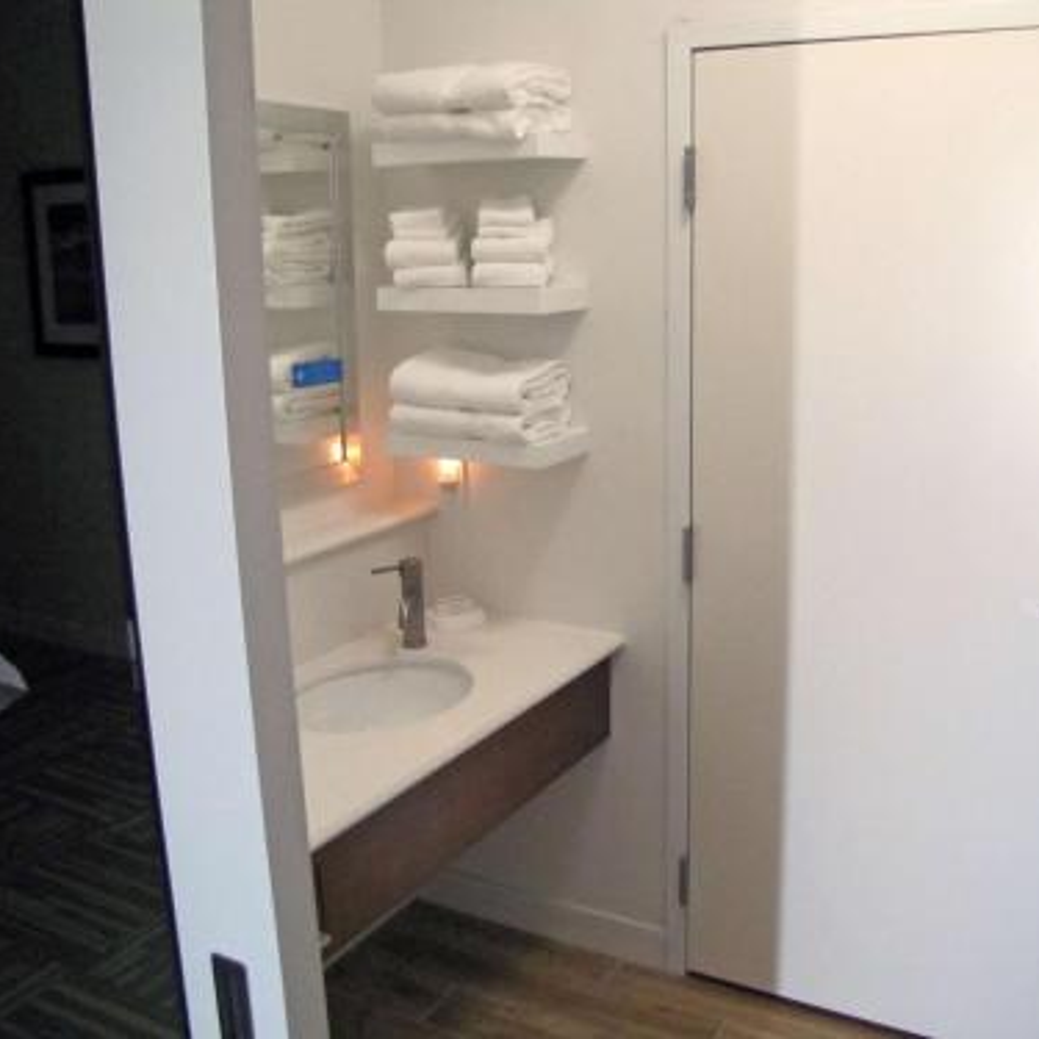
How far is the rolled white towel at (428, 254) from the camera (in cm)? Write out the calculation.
Edges: (383, 255), (461, 249)
Real size ≈ 16.4 cm
Apparent size = √((461 - 383)² + (255 - 249)²) = 78 px
Focal length ≈ 1130 px
Depth = focal length · real size / apparent size = 1130 · 16.4 / 78 = 237.6 cm
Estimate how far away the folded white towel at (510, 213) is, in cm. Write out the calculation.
Edges: (475, 216), (536, 211)
Real size ≈ 12.8 cm
Apparent size = √((536 - 475)² + (216 - 211)²) = 61 px
Depth = focal length · real size / apparent size = 1130 · 12.8 / 61 = 237.1 cm
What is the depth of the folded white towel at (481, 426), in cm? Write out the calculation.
Edges: (390, 424), (572, 425)
Real size ≈ 38.6 cm
Apparent size = √((572 - 390)² + (425 - 424)²) = 182 px
Depth = focal length · real size / apparent size = 1130 · 38.6 / 182 = 239.7 cm
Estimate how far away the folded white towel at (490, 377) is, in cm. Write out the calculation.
Edges: (390, 373), (568, 389)
Real size ≈ 37.9 cm
Apparent size = √((568 - 390)² + (389 - 373)²) = 179 px
Depth = focal length · real size / apparent size = 1130 · 37.9 / 179 = 239.3 cm
